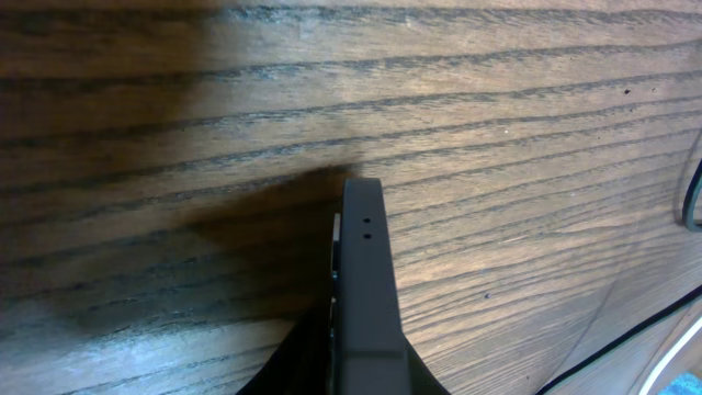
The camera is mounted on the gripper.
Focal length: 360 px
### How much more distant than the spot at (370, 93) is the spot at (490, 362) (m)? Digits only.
0.103

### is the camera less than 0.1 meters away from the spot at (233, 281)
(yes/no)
yes

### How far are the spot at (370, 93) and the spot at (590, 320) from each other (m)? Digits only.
0.235

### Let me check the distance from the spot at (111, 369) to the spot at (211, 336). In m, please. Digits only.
0.021

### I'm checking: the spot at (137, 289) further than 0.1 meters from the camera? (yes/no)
no

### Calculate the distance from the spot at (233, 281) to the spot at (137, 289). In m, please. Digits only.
0.019

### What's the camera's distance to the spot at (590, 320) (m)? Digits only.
0.226

